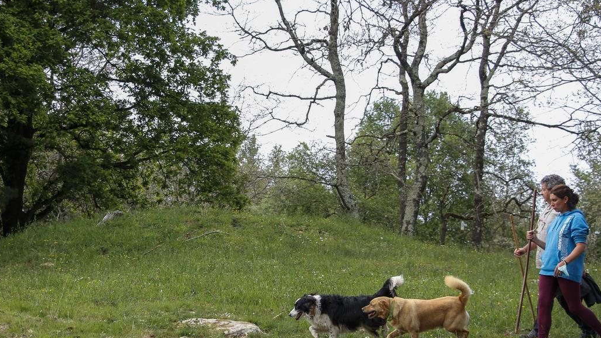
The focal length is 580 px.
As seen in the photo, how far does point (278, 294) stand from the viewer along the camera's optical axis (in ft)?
38.8

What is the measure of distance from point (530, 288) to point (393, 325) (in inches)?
250

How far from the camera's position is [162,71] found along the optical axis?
23671 millimetres

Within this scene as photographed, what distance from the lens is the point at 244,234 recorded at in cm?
1826

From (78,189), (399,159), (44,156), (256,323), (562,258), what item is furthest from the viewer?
(399,159)

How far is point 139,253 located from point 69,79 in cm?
757

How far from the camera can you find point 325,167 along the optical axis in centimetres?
2741

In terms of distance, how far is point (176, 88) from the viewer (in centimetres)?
2394

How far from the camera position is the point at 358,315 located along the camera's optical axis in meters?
8.74

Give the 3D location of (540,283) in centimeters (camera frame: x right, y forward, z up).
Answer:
(310, 750, -147)

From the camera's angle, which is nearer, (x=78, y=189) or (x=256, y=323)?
(x=256, y=323)

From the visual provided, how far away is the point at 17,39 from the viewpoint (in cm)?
1799

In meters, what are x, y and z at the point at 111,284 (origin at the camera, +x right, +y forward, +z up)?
(-3.99, 12.49, -2.45)

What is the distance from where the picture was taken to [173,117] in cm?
2357

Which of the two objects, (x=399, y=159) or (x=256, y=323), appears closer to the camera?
(x=256, y=323)

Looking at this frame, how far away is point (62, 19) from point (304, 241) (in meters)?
11.3

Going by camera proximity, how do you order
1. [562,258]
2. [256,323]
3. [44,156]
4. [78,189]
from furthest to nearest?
[44,156] > [78,189] > [256,323] > [562,258]

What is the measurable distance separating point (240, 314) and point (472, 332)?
3976 mm

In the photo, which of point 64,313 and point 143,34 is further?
point 143,34

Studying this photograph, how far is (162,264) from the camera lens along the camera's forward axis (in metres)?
14.8

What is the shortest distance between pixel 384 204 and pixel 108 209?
63.2 feet

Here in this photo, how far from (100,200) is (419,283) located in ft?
50.6

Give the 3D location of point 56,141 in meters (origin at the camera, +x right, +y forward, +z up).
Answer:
(-9.60, 23.16, 1.10)
